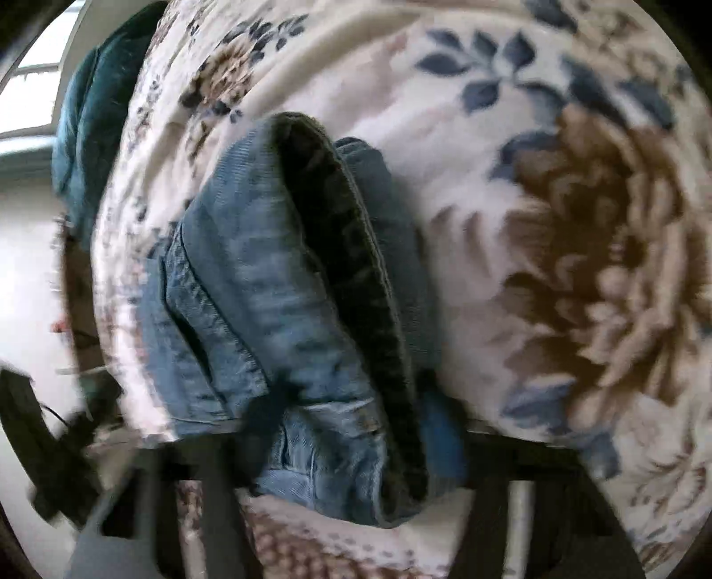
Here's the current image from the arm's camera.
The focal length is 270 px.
- nearest to cam (point <305, 347>|point <438, 348>): point <305, 347>
- lens-to-point <382, 189> distance (cm): 11.6
- point <347, 451> depth (cm): 9.6
- point <331, 386> z-depth (cm): 9.6
- point <382, 189> ↔ point <438, 348> distance (cm): 8.2
- point <328, 374> camera distance (cm): 9.5
